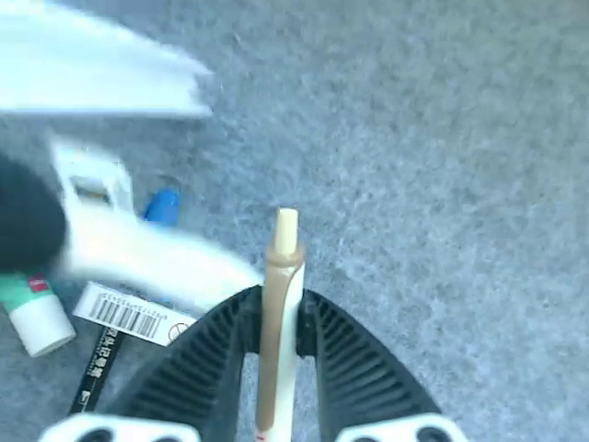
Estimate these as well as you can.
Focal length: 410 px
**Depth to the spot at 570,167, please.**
I'd say 22.5 centimetres.

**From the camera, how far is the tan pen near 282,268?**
I'd say 11.8 centimetres.

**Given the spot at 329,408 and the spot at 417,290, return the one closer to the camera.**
The spot at 329,408 is nearer.

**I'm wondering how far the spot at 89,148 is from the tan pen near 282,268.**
It comes to 15.0 centimetres.

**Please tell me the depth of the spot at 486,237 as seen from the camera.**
That's 21.7 centimetres.

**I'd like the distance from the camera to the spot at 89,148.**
It's about 21.4 centimetres away.

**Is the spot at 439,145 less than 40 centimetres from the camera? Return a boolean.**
True

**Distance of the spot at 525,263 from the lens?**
21.6 centimetres or so.

